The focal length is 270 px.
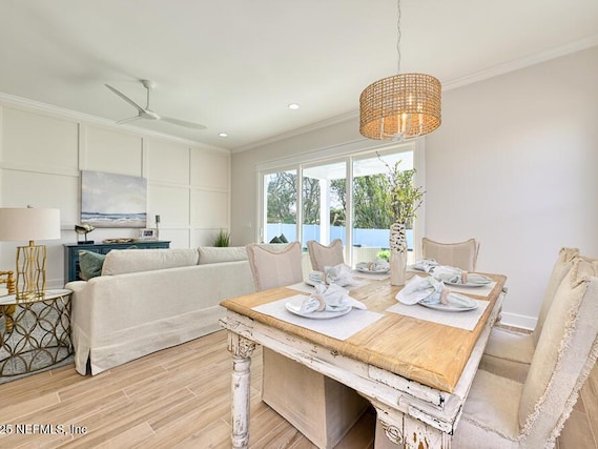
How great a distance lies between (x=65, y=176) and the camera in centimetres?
434

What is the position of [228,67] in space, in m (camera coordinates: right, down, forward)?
(-0.77, -1.72, 3.05)

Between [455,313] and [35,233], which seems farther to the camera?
[35,233]

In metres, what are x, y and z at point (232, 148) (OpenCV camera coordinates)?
(-1.50, -1.72, 6.30)

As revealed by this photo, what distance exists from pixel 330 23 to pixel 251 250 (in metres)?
2.02

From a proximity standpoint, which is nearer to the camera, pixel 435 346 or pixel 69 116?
pixel 435 346

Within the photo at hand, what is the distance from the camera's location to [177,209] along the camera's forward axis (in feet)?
18.3

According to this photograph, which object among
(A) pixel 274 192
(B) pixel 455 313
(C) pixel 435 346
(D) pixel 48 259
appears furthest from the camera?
(A) pixel 274 192

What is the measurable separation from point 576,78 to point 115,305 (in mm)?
4475

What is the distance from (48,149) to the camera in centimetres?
419

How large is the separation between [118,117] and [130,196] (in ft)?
4.25

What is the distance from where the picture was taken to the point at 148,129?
5.12 metres

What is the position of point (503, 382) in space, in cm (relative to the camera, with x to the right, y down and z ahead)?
(81, 62, 105)

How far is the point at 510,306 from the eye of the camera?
2790 mm

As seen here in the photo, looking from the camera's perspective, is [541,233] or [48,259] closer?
[541,233]

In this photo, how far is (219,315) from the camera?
9.27 ft

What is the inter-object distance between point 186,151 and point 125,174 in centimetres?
126

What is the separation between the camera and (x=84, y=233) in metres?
4.39

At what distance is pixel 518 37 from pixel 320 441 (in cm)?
349

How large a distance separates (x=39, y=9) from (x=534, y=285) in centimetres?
505

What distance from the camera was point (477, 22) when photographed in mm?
2224

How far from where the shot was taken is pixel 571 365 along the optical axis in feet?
2.26

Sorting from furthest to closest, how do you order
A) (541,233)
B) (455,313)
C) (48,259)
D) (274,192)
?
(274,192)
(48,259)
(541,233)
(455,313)
